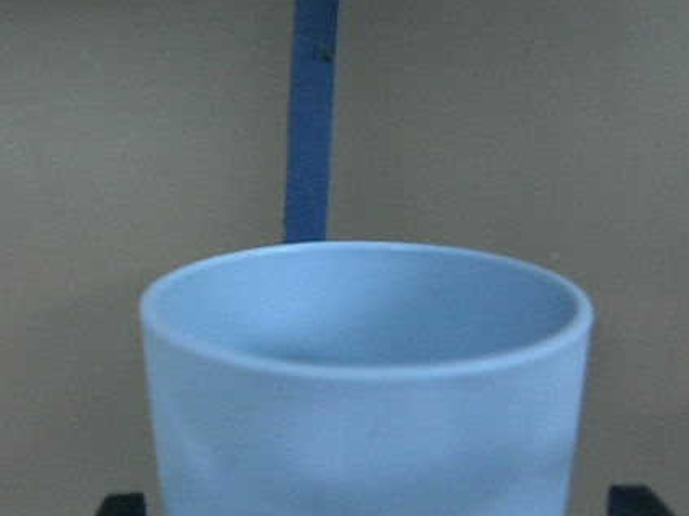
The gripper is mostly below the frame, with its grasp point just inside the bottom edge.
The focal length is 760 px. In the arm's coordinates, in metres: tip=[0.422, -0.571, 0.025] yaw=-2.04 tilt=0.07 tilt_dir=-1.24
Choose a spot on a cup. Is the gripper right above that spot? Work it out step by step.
Cup: pixel (365, 402)
Spot straight below the gripper: (372, 507)
Error right in the picture ≈ -0.003 m
Error up in the picture ≈ 0.028 m
Picture right, in the arm's axes = (cos(yaw), sin(yaw)) = (cos(-2.04), sin(-2.04)) = (-0.452, -0.892)
Picture up, in the arm's axes = (-sin(yaw), cos(yaw)) = (0.892, -0.452)
Move = error right × picture right + error up × picture up = -0.003 × (-0.452, -0.892) + 0.028 × (0.892, -0.452) = (0.026, -0.010) m
New position = tip + move = (0.422, -0.571) + (0.026, -0.010) = (0.448, -0.581) m
Length of the move = √(0.026² + (-0.010)²) = 0.028 m
Lined up (within 0.02 m)? 0.028 ≥ 0.02, so no
